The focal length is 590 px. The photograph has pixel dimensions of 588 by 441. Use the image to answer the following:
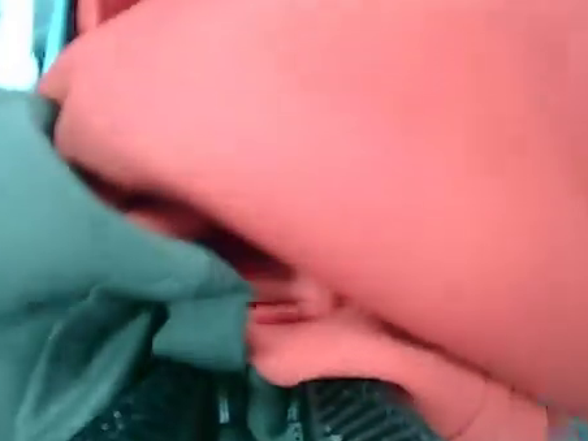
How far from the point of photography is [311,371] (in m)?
0.103

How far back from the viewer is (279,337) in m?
0.107

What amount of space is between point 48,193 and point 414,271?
0.193ft

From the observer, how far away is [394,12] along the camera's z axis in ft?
0.306

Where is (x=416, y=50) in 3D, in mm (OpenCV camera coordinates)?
(19, -27, 94)

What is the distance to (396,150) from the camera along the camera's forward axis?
0.094 metres

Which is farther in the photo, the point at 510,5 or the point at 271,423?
the point at 271,423

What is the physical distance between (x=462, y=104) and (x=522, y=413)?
6.6 centimetres

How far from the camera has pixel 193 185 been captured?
0.296 feet

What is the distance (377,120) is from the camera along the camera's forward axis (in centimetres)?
9.4

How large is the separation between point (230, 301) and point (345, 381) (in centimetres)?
2.5

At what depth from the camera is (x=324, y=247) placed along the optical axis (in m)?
0.095

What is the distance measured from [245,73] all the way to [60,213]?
3.6 centimetres

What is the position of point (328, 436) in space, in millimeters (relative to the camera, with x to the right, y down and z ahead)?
(5, 33, 91)

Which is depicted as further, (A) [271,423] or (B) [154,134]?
(A) [271,423]

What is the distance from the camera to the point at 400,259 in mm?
96

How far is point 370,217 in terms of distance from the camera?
0.309 feet

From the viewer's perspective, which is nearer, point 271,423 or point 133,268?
point 133,268

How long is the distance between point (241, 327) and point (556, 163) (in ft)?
0.199

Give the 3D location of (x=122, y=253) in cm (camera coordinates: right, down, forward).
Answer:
(-2.7, 0.5, 9.3)
